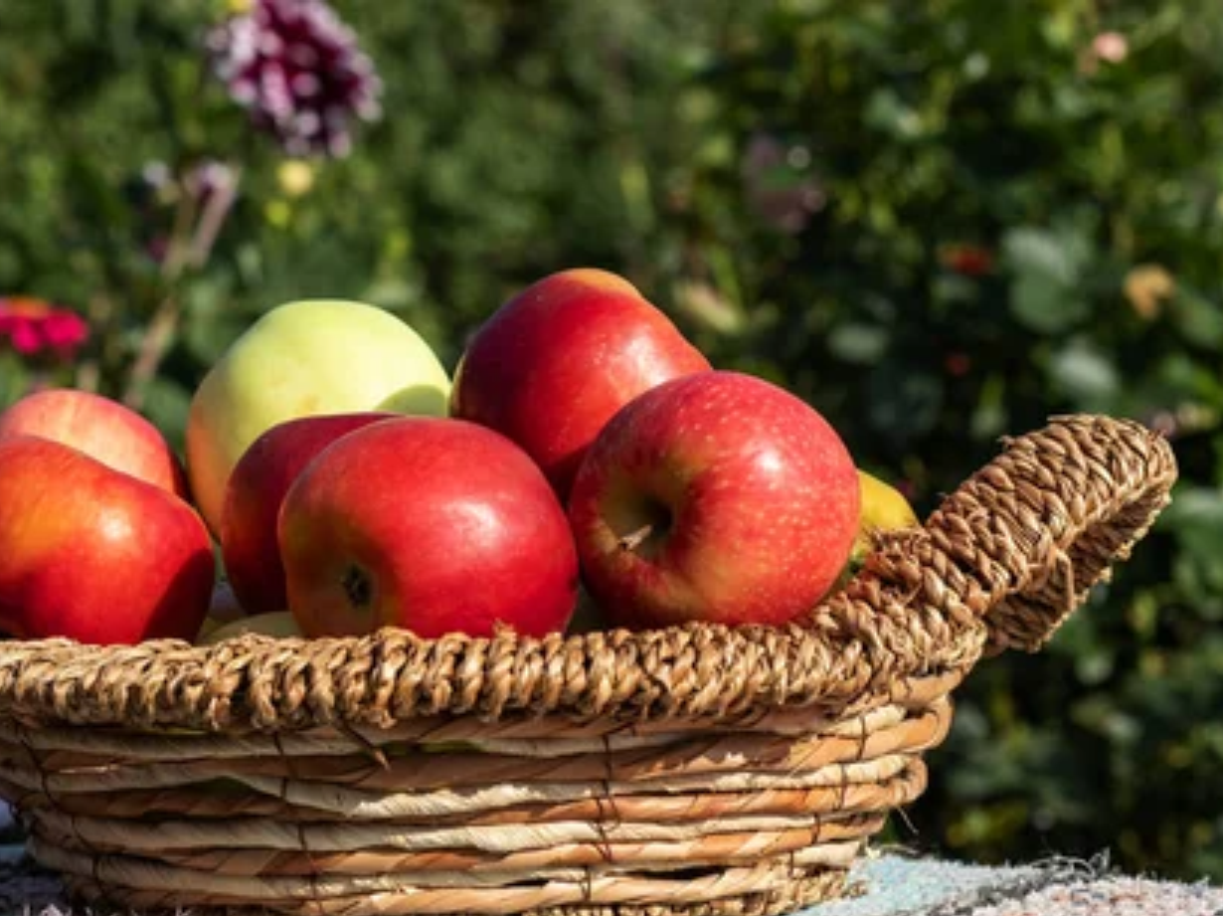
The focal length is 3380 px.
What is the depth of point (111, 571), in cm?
84.8
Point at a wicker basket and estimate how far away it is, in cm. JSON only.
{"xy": [472, 717], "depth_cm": 78.6}
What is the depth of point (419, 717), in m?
0.785
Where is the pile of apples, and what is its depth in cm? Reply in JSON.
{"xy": [416, 484], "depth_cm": 81.2}
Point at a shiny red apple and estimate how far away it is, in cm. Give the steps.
Pixel: (428, 535)
Opposite edges: (281, 523), (574, 550)
Size in the image = √((574 − 281)² + (550 − 523)²) = 294 px
Real size ≈ 7.1 cm
Depth = focal length × real size ÷ size in the image = 3380 × 7.1 ÷ 294 = 81.6 cm
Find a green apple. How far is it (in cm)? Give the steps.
Pixel: (305, 383)
Opposite edges: (189, 437), (416, 332)
Size in the image = √((416 − 189)² + (437 − 332)²) = 250 px
Real size ≈ 7.0 cm
Depth = focal length × real size ÷ size in the image = 3380 × 7.0 ÷ 250 = 94.6 cm
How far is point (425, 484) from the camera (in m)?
0.812
